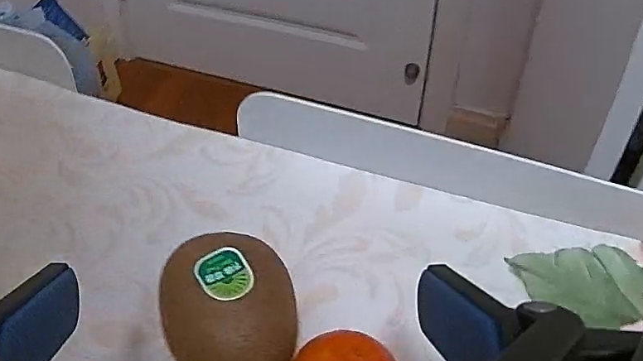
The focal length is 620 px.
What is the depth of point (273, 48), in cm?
142.2
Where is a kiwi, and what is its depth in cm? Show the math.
Location: (226, 322)
Opposite edges: (160, 325), (297, 310)
Size in pixels = sqrt((297 - 160)^2 + (325 - 310)^2) = 138 px
Real size ≈ 4.9 cm
Distance from the camera = focal length * real size / size in pixels = 620 * 4.9 / 138 = 22.0 cm
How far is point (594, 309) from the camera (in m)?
0.222
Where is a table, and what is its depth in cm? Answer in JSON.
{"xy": [87, 163], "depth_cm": 30.5}
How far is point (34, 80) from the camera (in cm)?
35.0
